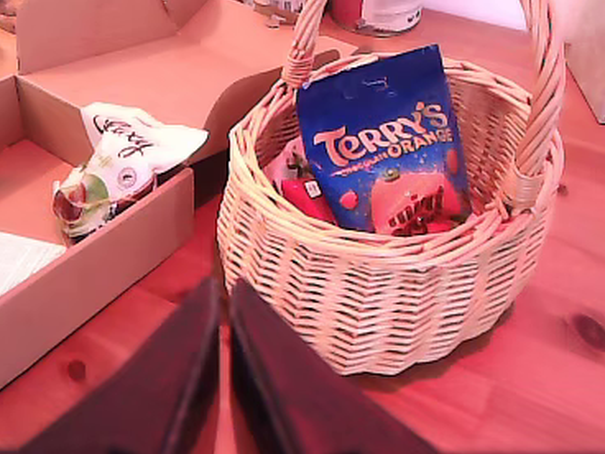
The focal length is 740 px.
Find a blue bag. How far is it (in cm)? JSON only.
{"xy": [390, 142], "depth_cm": 44.5}
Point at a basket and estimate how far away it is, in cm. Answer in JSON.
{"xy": [383, 290], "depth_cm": 40.0}
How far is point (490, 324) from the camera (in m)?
0.460
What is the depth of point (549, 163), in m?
0.442
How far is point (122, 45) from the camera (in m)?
0.693
